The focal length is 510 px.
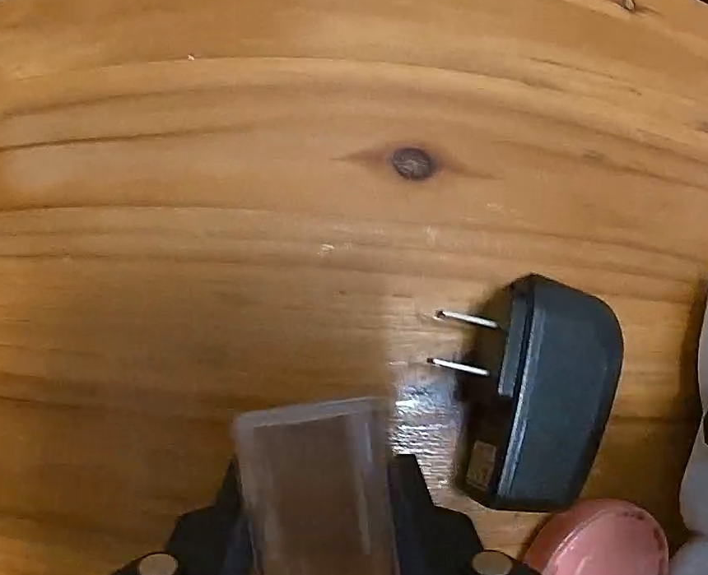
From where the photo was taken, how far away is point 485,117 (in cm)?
15.6

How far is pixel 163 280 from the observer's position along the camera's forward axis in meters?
0.135

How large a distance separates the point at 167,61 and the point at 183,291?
0.266ft

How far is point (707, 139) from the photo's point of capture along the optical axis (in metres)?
0.168

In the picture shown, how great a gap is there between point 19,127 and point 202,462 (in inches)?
5.08

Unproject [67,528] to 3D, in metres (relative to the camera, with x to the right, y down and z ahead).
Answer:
(-0.083, 0.068, 0.117)

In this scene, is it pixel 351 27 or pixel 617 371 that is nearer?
pixel 617 371

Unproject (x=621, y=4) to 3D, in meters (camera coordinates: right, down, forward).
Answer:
(0.121, -0.130, 0.179)

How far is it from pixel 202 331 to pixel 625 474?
13.6 cm

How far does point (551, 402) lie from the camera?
0.114 meters

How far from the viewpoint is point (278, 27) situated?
6.16 inches

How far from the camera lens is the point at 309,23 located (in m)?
0.158

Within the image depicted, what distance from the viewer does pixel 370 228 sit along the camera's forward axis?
0.473 feet

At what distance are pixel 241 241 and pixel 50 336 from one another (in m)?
0.064

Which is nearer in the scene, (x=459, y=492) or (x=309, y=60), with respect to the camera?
(x=459, y=492)

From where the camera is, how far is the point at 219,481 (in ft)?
0.411

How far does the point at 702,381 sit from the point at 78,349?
0.192 m

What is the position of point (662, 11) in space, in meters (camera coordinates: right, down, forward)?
(0.148, -0.136, 0.183)

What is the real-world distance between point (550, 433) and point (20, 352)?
14.9 centimetres

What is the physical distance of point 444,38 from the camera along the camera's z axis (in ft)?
0.531

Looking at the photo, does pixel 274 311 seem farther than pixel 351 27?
No
